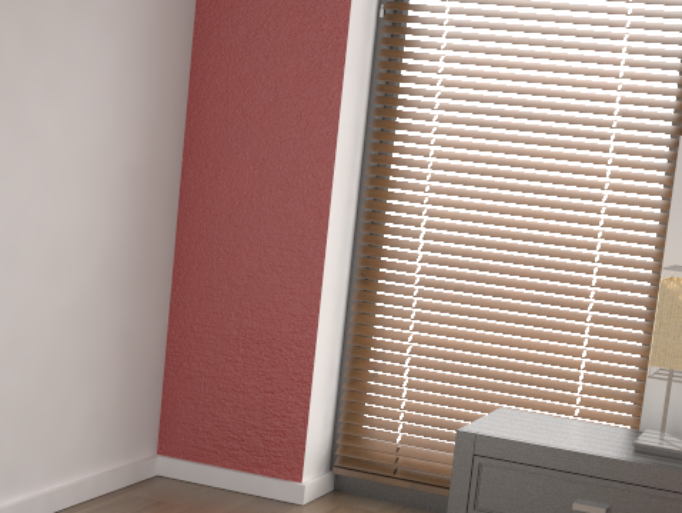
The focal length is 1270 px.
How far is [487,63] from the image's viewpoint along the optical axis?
3.73 metres

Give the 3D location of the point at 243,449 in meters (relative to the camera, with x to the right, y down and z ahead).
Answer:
(-0.30, 0.59, 3.88)

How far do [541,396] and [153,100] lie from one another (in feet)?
4.64

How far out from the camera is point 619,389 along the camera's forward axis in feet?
12.0

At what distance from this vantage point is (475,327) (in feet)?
12.3

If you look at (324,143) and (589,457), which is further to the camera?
(324,143)

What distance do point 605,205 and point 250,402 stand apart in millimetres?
1221

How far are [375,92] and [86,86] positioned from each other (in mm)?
880

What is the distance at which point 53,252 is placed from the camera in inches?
133

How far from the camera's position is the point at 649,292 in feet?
11.7

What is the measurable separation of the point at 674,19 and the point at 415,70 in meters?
0.77

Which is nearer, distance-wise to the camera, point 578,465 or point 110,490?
point 578,465

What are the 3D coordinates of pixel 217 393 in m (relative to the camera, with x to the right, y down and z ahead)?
(-0.38, 0.42, 3.91)

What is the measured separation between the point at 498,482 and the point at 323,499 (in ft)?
3.26

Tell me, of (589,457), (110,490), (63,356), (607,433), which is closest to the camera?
(589,457)

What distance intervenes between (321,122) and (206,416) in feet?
3.18

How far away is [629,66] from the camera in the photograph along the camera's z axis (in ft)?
11.7

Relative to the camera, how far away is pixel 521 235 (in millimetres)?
3712

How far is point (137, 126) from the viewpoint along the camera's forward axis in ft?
12.1

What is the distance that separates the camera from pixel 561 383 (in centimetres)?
368

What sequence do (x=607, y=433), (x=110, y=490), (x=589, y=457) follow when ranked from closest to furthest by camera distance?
(x=589, y=457) → (x=607, y=433) → (x=110, y=490)

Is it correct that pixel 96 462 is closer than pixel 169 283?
Yes

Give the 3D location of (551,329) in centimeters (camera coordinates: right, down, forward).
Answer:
(62, 21, 366)
